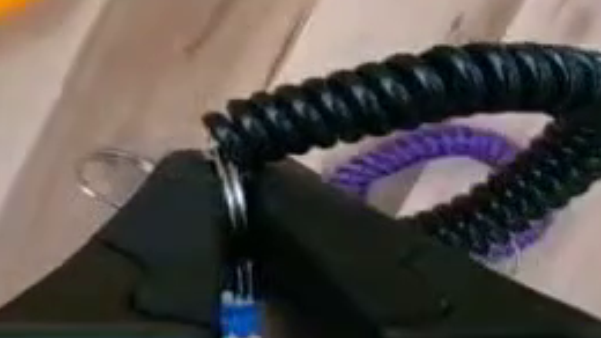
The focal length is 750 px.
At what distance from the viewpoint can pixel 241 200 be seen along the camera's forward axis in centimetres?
9.4

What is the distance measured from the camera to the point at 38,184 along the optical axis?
0.669ft

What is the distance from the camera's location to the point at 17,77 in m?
0.195

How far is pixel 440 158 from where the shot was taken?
22.1cm

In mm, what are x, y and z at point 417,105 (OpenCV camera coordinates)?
(16, -9, 110)

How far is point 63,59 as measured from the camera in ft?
0.646

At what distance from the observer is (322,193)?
0.089 meters

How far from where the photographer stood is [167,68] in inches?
8.09

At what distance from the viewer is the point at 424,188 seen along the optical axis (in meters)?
0.223

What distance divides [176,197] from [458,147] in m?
0.147

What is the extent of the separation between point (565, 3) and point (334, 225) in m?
0.175

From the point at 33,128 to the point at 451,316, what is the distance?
6.37 inches

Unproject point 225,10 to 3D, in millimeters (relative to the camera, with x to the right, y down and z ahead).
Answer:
(-21, -44, 205)

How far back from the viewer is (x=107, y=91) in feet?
0.665

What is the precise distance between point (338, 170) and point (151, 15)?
0.067 meters

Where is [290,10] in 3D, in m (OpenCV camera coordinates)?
(-0.003, -0.044, 0.210)
